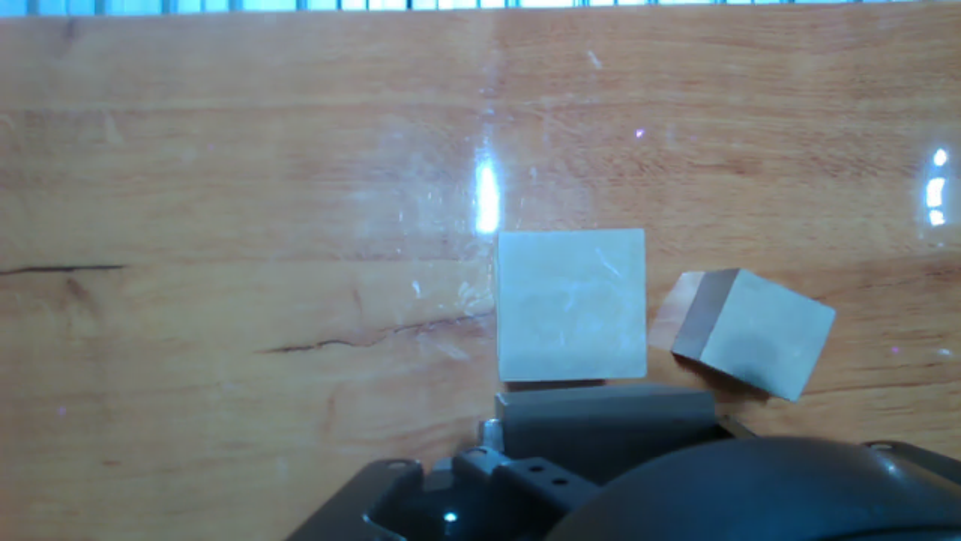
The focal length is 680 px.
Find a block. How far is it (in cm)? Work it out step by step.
Position in the image: (572, 301)
Edge pixels: (497, 307), (644, 304)
Apparent span = √((644 - 497)² + (307 - 304)²) = 147 px
Real span ≈ 5.7 cm
Depth = focal length · real span / apparent span = 680 · 5.7 / 147 = 26.4 cm
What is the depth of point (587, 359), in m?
0.263
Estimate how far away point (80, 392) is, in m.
0.441
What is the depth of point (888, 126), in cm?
44.3
